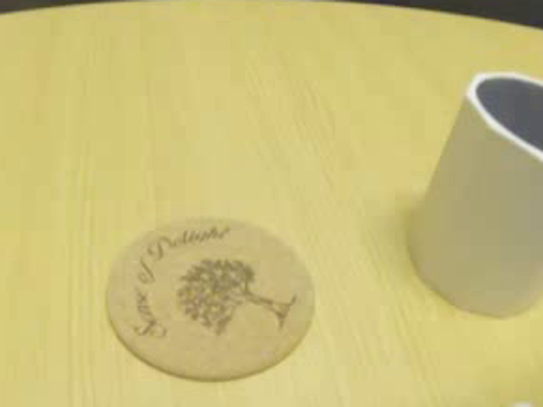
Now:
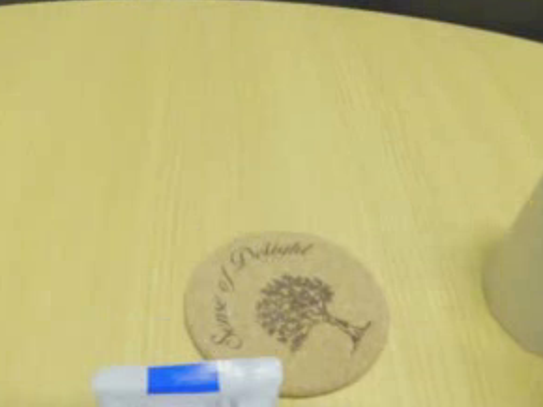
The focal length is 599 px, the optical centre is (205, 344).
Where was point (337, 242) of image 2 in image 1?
[255, 223]
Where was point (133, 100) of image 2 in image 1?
[43, 107]
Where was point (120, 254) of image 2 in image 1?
[40, 256]
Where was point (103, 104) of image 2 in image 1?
[14, 113]
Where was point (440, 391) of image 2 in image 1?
[374, 356]
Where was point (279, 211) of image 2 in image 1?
[194, 198]
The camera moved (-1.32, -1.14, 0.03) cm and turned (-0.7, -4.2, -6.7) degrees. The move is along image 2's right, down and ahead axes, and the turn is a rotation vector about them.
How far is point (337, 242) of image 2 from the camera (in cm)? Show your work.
Same point in image 1: (255, 223)
Lens distortion: too large to triangulate
Estimated depth ~ 32.1 cm
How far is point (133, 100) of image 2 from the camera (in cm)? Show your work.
Same point in image 1: (43, 107)
Lens distortion: too large to triangulate
Estimated depth ~ 39.9 cm
